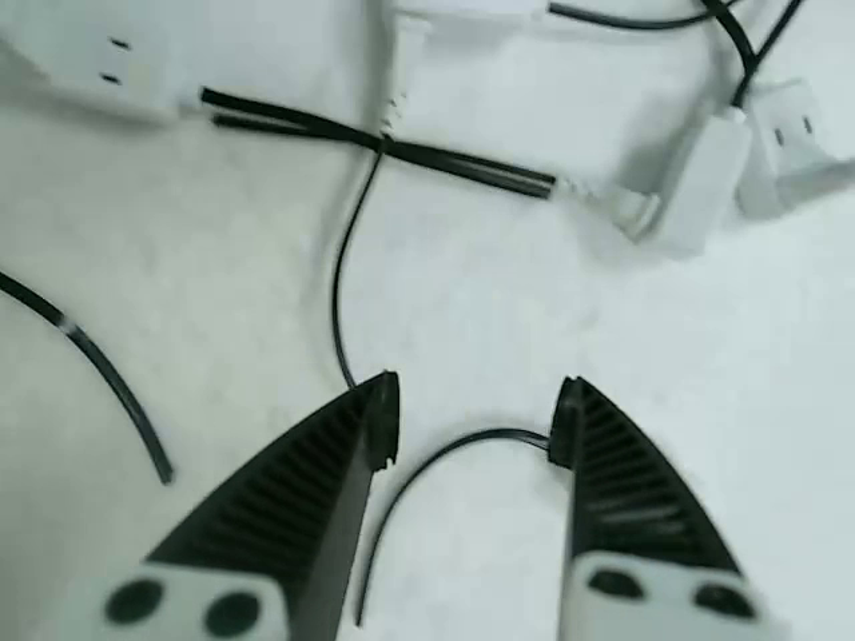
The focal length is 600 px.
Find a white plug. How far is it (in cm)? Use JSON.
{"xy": [791, 172], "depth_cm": 22.3}
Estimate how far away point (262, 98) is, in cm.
22.3
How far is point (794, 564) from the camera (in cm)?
25.8
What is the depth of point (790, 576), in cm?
25.8
